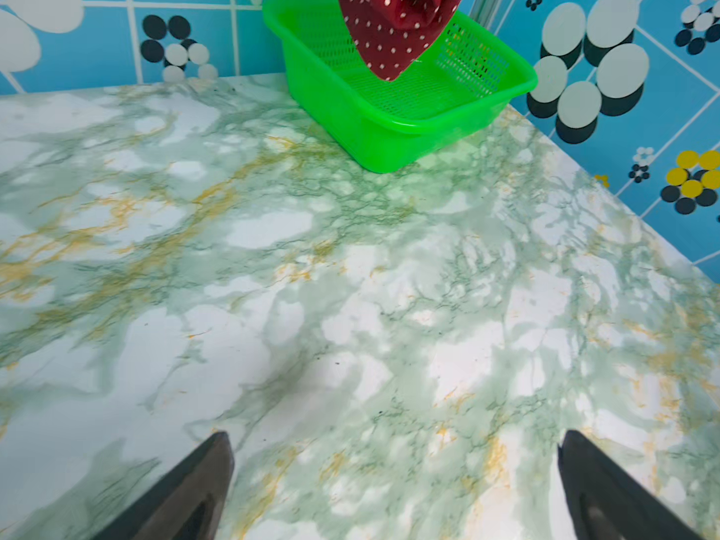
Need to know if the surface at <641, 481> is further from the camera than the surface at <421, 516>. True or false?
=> True
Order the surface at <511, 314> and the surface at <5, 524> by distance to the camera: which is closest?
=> The surface at <5, 524>
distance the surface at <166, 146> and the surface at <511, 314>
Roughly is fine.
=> ~414 millimeters
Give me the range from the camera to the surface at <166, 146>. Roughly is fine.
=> ~377 millimeters
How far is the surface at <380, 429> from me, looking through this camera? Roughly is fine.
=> ~266 millimeters
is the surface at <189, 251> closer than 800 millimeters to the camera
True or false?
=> True
